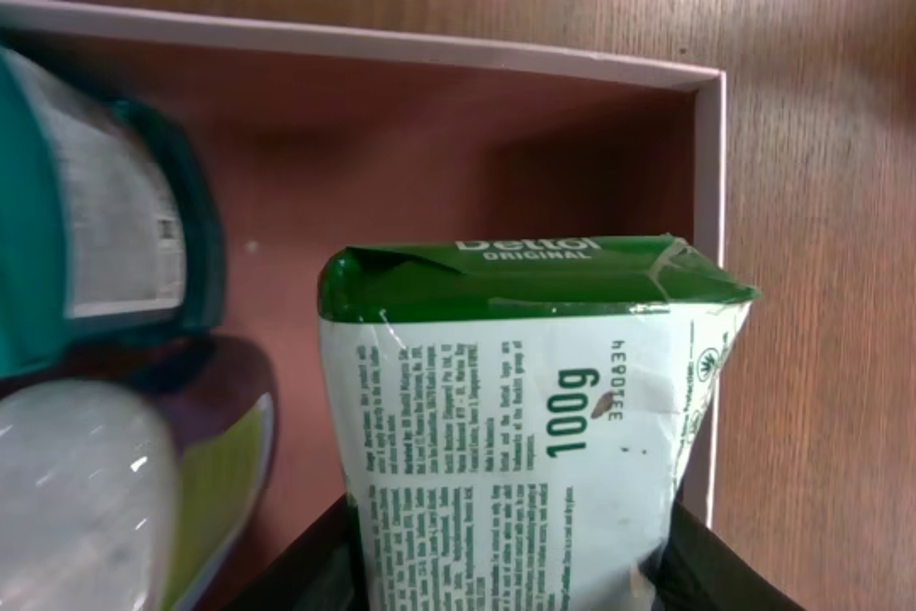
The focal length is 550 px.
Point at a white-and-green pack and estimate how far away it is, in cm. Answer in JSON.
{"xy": [83, 493], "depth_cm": 10.5}
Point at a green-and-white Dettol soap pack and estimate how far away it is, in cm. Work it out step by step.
Pixel: (526, 423)
Edge pixels: (335, 432), (701, 421)
Span in pixels = √((701 − 335)² + (432 − 421)²) = 366 px
Real span ≈ 4.4 cm
Depth = focal length × real span / span in pixels = 550 × 4.4 / 366 = 6.6 cm
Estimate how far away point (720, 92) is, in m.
0.136
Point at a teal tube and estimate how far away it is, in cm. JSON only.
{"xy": [68, 221], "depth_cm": 11.0}
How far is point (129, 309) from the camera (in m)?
0.137
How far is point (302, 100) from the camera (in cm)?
16.8
